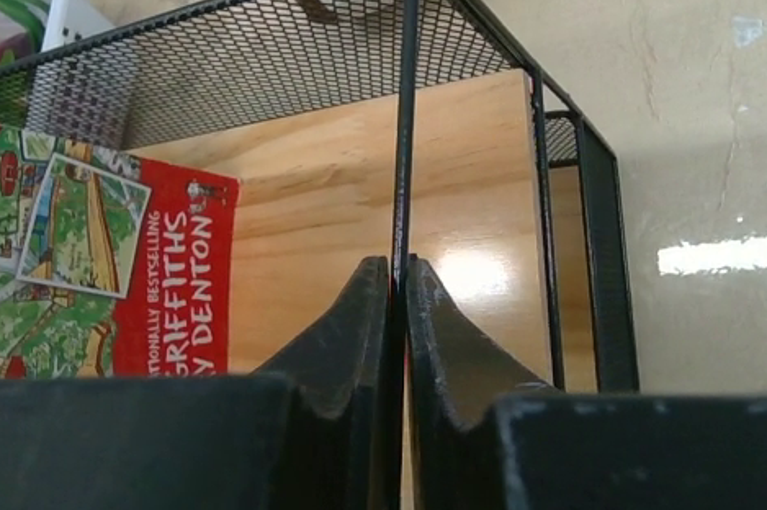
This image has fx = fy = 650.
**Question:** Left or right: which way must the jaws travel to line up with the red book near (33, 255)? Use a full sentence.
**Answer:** Measured against the claw, the red book near (33, 255) lies left.

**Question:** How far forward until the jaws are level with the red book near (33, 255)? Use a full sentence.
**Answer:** Moving straight along its axis, the tool tip reaches the level of the red book near (33, 255) after 2.2 centimeters.

